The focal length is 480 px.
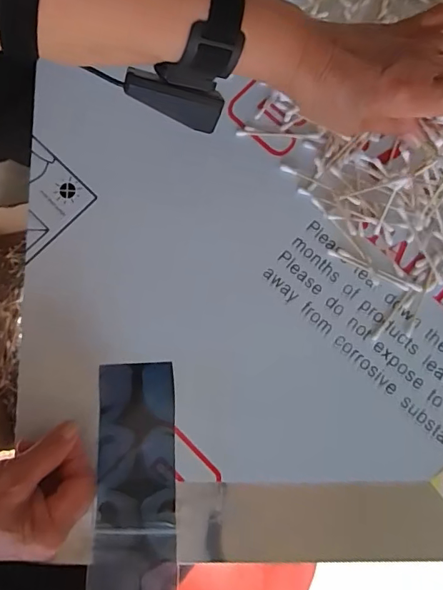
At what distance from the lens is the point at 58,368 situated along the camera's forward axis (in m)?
0.383

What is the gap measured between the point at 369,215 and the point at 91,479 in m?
0.302

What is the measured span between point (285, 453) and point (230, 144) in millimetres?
259

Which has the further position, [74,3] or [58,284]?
[58,284]

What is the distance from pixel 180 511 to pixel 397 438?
0.179m

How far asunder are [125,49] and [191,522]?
0.340 metres

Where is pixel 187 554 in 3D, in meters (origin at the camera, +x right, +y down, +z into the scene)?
(-0.029, 0.192, 0.379)

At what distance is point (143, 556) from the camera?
1.212 ft

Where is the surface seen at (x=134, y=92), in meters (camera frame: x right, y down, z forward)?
(-0.060, -0.140, 0.310)

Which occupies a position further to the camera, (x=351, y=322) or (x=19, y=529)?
(x=351, y=322)

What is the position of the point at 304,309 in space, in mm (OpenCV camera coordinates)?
(66, 9, 411)

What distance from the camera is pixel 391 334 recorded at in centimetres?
41.5

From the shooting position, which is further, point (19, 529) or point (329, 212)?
point (329, 212)

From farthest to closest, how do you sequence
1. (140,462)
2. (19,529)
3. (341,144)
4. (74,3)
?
1. (341,144)
2. (140,462)
3. (19,529)
4. (74,3)

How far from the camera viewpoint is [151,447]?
0.382m

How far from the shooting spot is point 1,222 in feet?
2.355

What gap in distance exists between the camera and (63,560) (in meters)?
0.368

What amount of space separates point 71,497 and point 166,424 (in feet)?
0.294

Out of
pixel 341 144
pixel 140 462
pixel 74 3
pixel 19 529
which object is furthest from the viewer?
pixel 341 144

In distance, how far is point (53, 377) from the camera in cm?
37.9

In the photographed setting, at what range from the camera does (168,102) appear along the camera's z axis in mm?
316

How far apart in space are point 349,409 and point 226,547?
0.461 ft

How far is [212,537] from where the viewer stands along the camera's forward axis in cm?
38.5
